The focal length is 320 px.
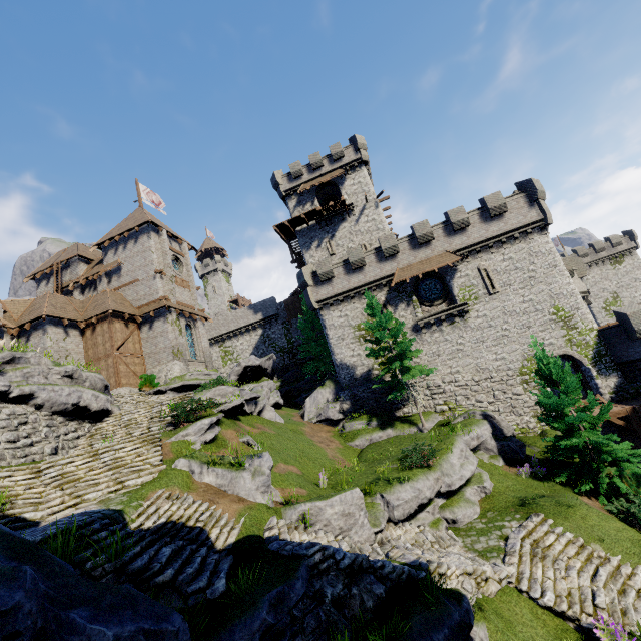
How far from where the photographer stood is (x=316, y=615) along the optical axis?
7.00 meters

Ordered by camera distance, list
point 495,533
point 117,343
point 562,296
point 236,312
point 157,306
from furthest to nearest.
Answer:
point 236,312
point 157,306
point 117,343
point 562,296
point 495,533

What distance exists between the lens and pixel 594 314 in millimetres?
51469

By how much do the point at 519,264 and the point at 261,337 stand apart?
103ft

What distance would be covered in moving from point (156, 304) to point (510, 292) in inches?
1197

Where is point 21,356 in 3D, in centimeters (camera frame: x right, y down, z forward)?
(-1401, 167, 1502)

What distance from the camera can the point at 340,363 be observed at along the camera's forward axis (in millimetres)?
27844

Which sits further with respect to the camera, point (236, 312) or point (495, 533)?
point (236, 312)

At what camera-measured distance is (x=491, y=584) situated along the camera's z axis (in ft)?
33.2

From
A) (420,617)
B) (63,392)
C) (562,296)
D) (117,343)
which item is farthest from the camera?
(117,343)

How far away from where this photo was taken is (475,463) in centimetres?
1631

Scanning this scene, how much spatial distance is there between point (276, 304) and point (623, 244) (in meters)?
56.2

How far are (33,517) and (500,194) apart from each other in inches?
1285

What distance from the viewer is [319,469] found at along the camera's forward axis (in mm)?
17469

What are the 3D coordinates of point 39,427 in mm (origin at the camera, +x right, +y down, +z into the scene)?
(-12532, 4758, 14297)

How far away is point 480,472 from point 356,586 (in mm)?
11798

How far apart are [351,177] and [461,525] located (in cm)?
3404

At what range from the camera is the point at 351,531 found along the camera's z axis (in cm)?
1147

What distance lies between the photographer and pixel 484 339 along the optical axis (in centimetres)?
2531

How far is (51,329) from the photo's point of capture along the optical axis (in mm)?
24984

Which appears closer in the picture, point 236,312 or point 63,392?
point 63,392

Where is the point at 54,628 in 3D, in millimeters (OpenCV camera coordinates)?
(-3640, 4215, 4387)

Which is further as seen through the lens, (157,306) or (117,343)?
(157,306)
